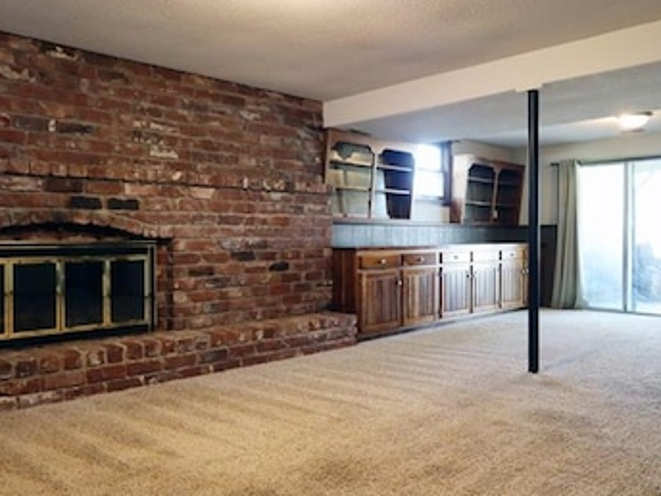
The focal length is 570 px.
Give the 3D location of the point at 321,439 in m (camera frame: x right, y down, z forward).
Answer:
(-0.02, 0.93, 2.83)

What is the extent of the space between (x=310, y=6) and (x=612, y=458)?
2840 mm

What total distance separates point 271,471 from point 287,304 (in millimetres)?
2963

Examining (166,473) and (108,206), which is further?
(108,206)

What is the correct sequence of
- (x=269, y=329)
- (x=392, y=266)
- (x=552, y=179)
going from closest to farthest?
1. (x=269, y=329)
2. (x=392, y=266)
3. (x=552, y=179)

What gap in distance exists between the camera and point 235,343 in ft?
15.0

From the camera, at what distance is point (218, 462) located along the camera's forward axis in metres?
2.65

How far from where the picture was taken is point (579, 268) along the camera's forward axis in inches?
290

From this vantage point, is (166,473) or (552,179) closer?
(166,473)

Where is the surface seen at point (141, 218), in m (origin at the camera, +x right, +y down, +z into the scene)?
(-1.35, -0.22, 4.59)

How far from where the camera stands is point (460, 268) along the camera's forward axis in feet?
21.6

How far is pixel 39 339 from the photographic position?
4285 millimetres

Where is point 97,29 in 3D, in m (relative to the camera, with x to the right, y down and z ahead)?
(-1.41, -1.37, 3.92)

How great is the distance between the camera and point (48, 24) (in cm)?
385

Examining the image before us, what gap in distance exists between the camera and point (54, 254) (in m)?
4.33

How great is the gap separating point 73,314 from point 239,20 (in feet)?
7.77

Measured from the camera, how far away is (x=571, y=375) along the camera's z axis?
377 centimetres

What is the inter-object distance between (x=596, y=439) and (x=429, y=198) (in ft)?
16.0

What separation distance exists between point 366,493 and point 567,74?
2.95 m

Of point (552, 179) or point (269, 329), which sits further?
point (552, 179)

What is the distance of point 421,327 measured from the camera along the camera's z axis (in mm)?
6140

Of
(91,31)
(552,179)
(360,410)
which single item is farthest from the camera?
(552,179)

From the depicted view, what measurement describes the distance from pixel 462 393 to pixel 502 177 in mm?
5174
